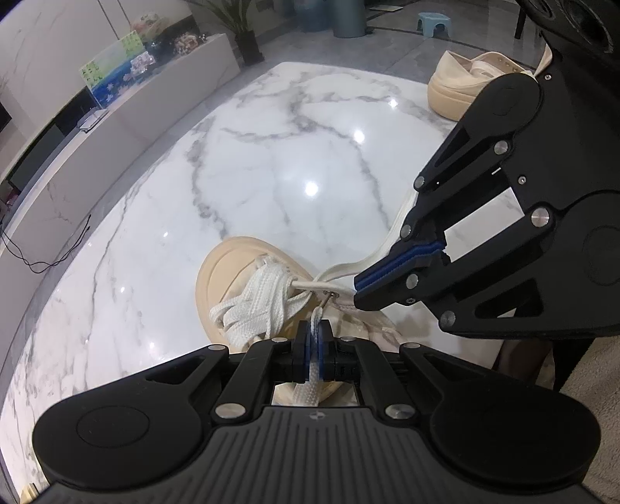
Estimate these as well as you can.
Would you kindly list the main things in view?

Two grippers, shoes, laces, a marble table, a potted plant, a small stool

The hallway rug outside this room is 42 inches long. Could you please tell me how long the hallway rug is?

The hallway rug is 42 inches long.

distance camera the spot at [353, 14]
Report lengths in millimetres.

1361 millimetres.

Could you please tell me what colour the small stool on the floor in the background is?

Light blue

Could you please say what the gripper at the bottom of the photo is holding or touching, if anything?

A white shoelace

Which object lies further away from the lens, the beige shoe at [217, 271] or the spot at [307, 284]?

The farther one is the beige shoe at [217, 271].

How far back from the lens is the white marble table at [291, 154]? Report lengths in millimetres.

That's 380 millimetres.

